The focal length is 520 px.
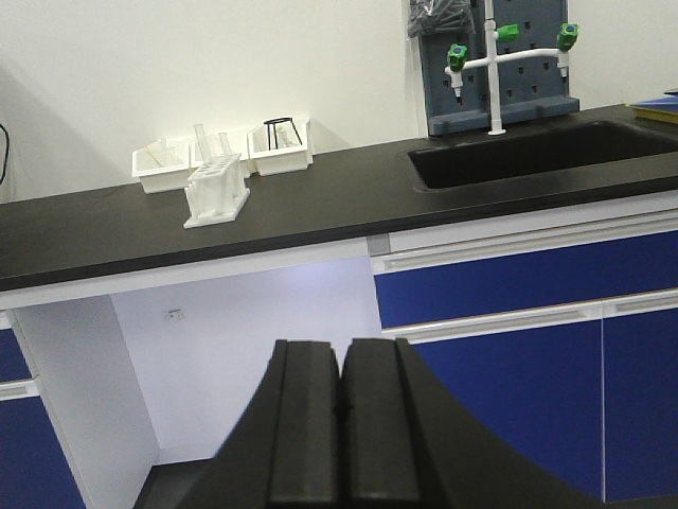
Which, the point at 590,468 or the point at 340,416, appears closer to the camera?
the point at 340,416

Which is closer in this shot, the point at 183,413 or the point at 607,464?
the point at 607,464

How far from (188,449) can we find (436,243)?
1.028m

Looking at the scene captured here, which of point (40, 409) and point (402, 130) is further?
point (402, 130)

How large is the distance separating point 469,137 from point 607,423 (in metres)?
0.767

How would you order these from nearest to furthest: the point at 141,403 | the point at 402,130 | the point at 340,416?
the point at 340,416, the point at 141,403, the point at 402,130

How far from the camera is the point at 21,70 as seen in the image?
5.008ft

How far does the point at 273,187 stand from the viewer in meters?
1.238

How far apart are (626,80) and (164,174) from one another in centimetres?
132.3

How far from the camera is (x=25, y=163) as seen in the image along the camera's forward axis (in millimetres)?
1621

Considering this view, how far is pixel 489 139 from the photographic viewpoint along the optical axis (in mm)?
1368

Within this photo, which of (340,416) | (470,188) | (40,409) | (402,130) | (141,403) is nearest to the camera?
(340,416)

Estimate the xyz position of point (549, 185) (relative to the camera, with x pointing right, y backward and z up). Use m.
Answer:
(0.360, -0.900, 0.089)

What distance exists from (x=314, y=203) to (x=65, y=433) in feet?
2.285

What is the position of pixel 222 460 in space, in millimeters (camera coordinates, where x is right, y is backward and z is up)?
(-17, -76, -32)

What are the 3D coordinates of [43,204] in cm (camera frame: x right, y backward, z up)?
(-85.3, -153.0, 9.6)

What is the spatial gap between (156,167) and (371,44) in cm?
69.5

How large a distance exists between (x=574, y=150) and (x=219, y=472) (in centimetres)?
144.4

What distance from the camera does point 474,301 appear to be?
3.063 feet

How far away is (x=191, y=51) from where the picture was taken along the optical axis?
4.924 ft

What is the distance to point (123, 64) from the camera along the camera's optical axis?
4.975 feet

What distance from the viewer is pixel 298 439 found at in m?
0.082

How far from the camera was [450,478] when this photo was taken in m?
0.069
